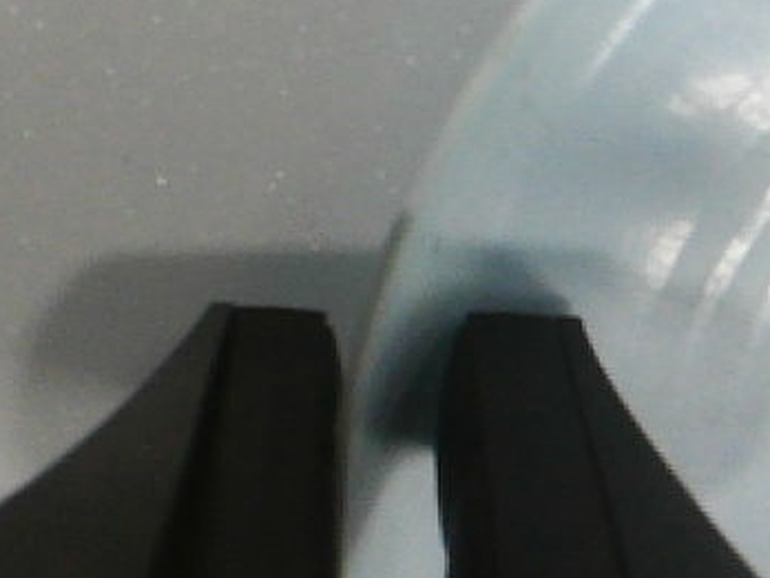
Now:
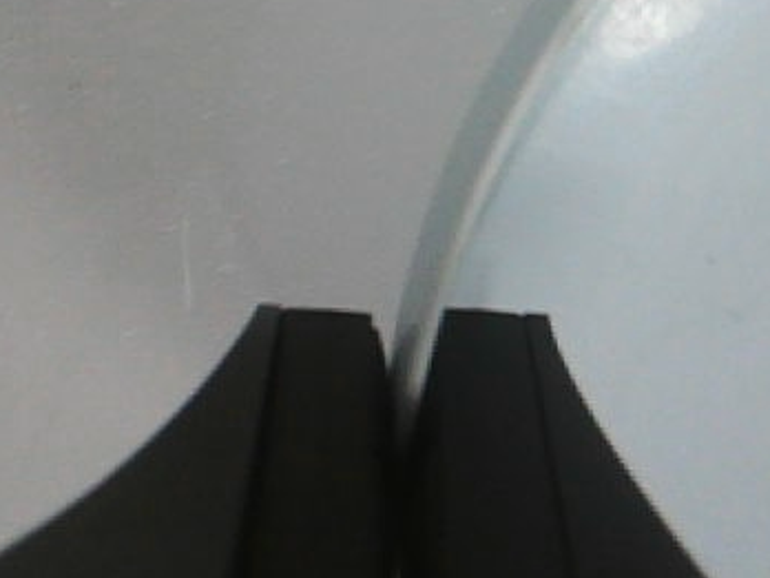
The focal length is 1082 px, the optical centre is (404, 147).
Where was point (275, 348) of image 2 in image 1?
on the gripper
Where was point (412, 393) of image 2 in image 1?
on the gripper
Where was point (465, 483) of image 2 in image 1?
on the gripper
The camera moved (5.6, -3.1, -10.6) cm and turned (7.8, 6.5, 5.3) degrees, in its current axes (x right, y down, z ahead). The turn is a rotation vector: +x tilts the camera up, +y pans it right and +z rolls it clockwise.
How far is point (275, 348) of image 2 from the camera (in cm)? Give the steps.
Match in image 1: it moves with the camera, so can't triangulate
Estimated depth ~ 10.4 cm
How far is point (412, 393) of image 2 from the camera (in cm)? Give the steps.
Match in image 1: it moves with the camera, so can't triangulate
Estimated depth ~ 10.7 cm
